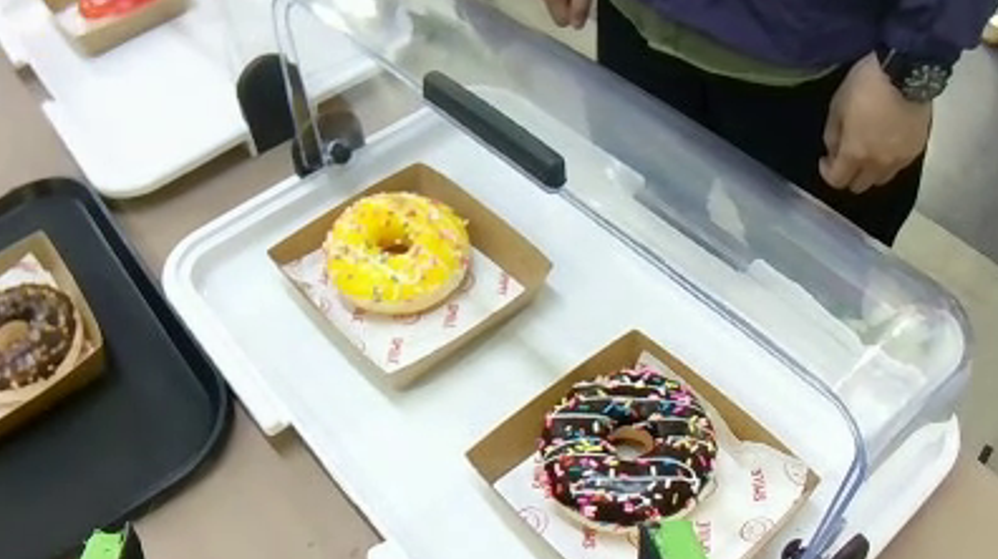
Operator: Suppose a light puff of air blows the yellow donut located at [394, 250] slightly toward the camera's right. Do the yellow donut located at [394, 250] and the sprinkled donut located at [631, 441] end up further apart or closer together?
[A] closer together
[B] further apart
Robot: A
Operator: If fog creeps into the image from the top edge, which of the yellow donut located at [394, 250] or the sprinkled donut located at [631, 441] is swallowed first?
[A] the sprinkled donut
[B] the yellow donut
Robot: B
Operator: If the robot finishes with the yellow donut located at [394, 250] and moves on to the sprinkled donut located at [631, 441], is its sideways motion in the image to the right or left?
[A] right
[B] left
Robot: A
